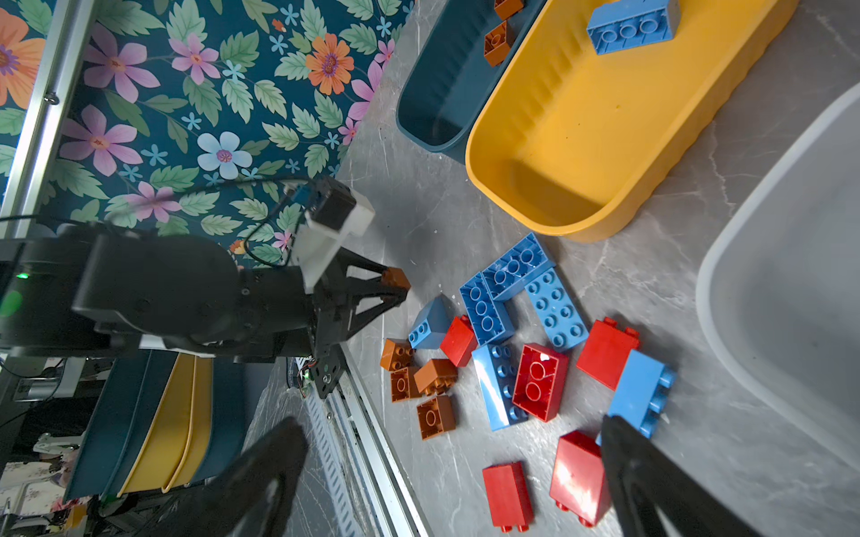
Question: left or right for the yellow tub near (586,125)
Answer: Right

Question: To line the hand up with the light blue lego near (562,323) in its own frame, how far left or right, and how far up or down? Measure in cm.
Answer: Right 9.8 centimeters; down 6.7 centimeters

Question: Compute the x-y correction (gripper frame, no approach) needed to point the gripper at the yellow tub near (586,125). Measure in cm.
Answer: Right 13.2 centimeters; up 6.8 centimeters

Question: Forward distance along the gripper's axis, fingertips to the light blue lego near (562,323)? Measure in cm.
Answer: Approx. 14.2 centimeters

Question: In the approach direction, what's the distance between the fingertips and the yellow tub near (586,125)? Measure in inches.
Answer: Approx. 9.6 inches

